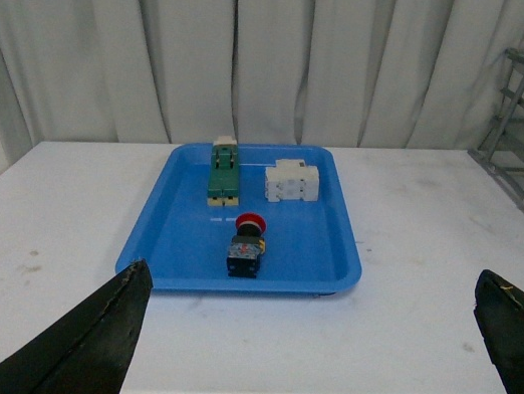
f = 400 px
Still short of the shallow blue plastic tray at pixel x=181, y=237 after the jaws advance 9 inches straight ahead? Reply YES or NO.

YES

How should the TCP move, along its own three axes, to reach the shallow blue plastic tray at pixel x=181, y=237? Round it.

Left by 12 centimeters, then down by 25 centimeters, then forward by 34 centimeters

